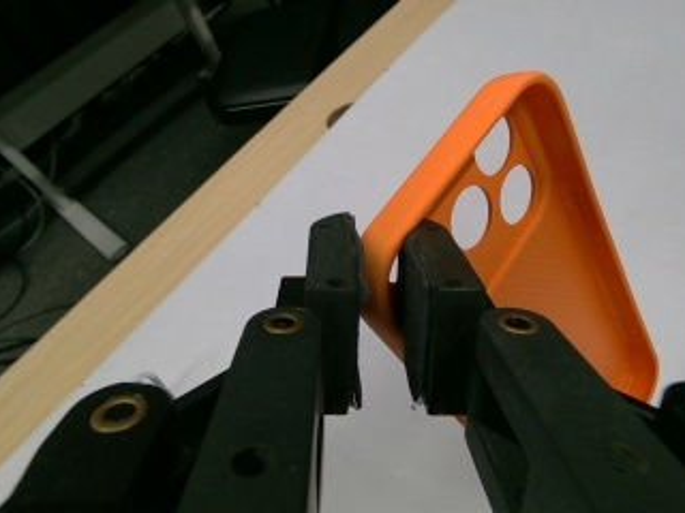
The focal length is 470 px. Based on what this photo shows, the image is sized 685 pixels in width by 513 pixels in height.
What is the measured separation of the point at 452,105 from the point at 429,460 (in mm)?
308

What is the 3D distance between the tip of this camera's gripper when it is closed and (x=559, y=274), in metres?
0.064

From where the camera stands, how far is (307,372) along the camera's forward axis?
6.3cm

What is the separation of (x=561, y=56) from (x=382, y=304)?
42.9cm

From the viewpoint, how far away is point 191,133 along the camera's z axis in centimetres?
164.5

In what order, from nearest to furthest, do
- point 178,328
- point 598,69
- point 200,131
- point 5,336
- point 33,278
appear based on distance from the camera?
point 178,328 < point 598,69 < point 5,336 < point 33,278 < point 200,131

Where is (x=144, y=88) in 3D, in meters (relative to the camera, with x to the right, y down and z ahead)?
(-0.820, -0.696, 1.922)

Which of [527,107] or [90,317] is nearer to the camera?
[527,107]

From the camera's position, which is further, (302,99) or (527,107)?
(302,99)

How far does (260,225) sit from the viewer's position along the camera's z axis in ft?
1.308

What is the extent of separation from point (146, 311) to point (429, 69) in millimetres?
353

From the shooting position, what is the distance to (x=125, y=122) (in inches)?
70.66

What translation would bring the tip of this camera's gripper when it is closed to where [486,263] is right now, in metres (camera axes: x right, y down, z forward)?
(0.028, 0.000, 0.012)

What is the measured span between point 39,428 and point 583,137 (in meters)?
0.470

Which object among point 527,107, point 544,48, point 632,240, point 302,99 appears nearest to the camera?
point 527,107

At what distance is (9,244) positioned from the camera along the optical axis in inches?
60.77

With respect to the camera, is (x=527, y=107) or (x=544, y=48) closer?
(x=527, y=107)

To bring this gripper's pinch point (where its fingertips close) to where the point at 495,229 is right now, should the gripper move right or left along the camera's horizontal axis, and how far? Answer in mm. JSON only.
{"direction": "right", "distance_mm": 30}

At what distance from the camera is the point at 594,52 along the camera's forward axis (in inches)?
16.51

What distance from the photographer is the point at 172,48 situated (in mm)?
2032

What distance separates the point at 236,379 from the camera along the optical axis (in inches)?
2.39

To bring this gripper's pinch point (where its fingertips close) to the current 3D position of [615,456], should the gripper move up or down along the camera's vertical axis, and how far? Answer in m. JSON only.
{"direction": "down", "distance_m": 0.019}

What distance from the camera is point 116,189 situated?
1.558 m

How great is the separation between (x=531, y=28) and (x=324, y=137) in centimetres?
23.9

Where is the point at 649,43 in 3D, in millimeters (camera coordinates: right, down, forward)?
(274, -190, 409)

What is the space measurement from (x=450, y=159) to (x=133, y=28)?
1715 millimetres

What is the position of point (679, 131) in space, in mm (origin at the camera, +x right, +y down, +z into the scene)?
(254, -94, 345)
